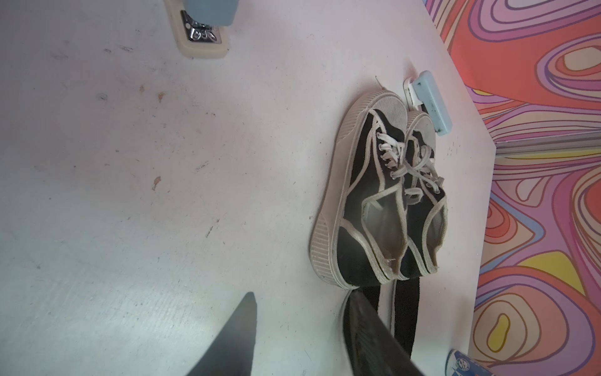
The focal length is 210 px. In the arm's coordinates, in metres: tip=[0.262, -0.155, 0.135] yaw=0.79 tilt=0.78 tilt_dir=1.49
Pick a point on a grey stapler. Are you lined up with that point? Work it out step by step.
Grey stapler: at (201, 32)
Spot straight below the gripper: (221, 244)
Offset right in the picture ≈ -0.019 m
Offset up in the picture ≈ 0.167 m
Picture right, in the arm's axes = (cos(yaw), sin(yaw)) = (cos(0.79), sin(0.79)) = (0.704, 0.710)
Picture up, in the arm's axes = (-sin(yaw), cos(yaw)) = (-0.710, 0.704)
Move = offset right · picture right + offset up · picture up = -0.019 · (0.704, 0.710) + 0.167 · (-0.710, 0.704) = (-0.132, 0.104) m
New position = tip + move = (0.262, -0.155) + (-0.132, 0.104) = (0.130, -0.051) m
Length of the move = √((-0.132)² + 0.104²) = 0.168 m
Lined up (within 0.02 m)? 0.168 ≥ 0.02, so no
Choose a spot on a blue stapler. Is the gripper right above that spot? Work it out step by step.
Blue stapler: at (428, 104)
Spot straight below the gripper: (221, 244)
Offset right in the picture ≈ 0.318 m
Offset up in the picture ≈ 0.175 m
Picture right, in the arm's axes = (cos(yaw), sin(yaw)) = (cos(0.79), sin(0.79)) = (0.704, 0.710)
Picture up, in the arm's axes = (-sin(yaw), cos(yaw)) = (-0.710, 0.704)
Move = offset right · picture right + offset up · picture up = 0.318 · (0.704, 0.710) + 0.175 · (-0.710, 0.704) = (0.100, 0.349) m
New position = tip + move = (0.262, -0.155) + (0.100, 0.349) = (0.362, 0.194) m
Length of the move = √(0.100² + 0.349²) = 0.363 m
Lined up (within 0.02 m)? 0.363 ≥ 0.02, so no
